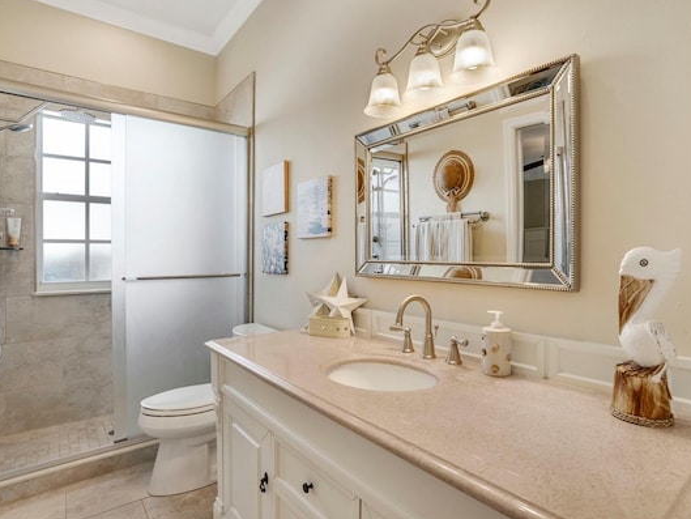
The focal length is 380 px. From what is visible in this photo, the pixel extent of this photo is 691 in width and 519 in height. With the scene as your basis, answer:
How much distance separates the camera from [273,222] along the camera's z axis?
2416 mm

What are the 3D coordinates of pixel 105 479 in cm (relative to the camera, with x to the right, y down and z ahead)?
(-134, 122, 214)

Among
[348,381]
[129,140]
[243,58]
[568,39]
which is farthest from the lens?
[243,58]

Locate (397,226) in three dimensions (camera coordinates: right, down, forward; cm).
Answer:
(21, -13, 156)

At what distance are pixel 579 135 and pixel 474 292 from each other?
54 centimetres

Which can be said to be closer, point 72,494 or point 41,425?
point 72,494

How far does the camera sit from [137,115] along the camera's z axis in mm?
2276

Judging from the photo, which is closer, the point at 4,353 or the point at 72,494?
the point at 72,494

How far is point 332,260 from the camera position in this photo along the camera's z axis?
193cm

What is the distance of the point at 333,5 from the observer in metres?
1.90

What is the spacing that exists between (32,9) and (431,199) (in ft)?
9.71

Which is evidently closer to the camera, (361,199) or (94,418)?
(361,199)

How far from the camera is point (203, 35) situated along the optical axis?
3077 millimetres

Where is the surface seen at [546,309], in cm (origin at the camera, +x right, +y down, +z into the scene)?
(57, 14, 108)

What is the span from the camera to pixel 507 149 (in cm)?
118

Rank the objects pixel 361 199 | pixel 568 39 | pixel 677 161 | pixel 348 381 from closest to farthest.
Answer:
pixel 677 161 → pixel 568 39 → pixel 348 381 → pixel 361 199

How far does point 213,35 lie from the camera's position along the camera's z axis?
10.1ft

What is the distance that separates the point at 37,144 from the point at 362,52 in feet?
7.66

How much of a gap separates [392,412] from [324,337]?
32.9 inches

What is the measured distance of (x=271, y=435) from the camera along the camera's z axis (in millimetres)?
1185

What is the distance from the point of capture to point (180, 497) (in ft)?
6.45

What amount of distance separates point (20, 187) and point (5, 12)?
1084 mm

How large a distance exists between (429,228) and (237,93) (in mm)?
2142
